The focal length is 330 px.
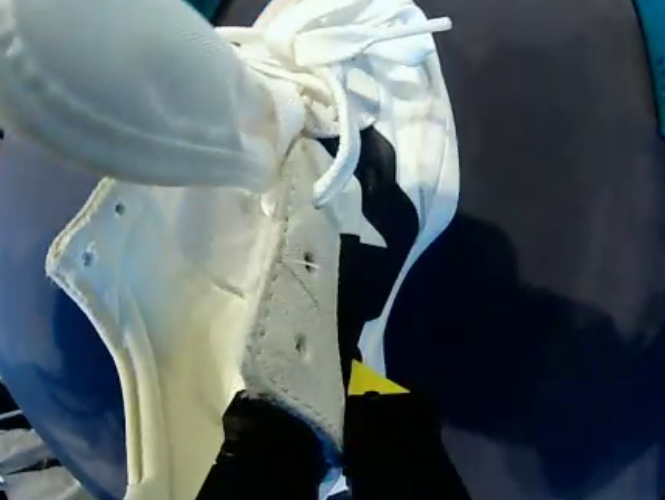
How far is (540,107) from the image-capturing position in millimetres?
175

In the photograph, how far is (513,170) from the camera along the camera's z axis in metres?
0.181

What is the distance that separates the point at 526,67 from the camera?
17.7 centimetres

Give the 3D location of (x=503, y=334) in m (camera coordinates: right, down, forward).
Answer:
(0.107, 0.054, 0.181)

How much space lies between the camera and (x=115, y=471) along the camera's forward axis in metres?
0.270

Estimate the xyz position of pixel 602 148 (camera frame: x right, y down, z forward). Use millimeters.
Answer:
(190, -69, 163)

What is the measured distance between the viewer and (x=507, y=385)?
179 mm

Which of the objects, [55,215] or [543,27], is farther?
[55,215]

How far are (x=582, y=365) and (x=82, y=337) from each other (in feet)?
1.516

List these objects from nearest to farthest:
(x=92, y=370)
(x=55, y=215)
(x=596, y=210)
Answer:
(x=596, y=210) → (x=92, y=370) → (x=55, y=215)

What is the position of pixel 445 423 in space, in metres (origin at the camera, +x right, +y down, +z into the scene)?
(0.075, 0.117, 0.188)

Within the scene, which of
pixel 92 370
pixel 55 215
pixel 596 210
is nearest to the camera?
pixel 596 210

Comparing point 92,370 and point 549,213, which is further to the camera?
point 92,370

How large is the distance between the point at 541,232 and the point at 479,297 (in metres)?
0.059

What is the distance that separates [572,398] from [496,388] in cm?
6.4

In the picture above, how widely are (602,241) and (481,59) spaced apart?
0.497ft

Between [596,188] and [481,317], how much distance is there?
0.396 feet

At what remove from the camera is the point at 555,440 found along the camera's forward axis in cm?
16.5

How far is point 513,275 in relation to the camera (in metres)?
0.181

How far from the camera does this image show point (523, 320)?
178 mm

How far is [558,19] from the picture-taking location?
0.166 meters

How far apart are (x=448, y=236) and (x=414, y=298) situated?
1.72 inches
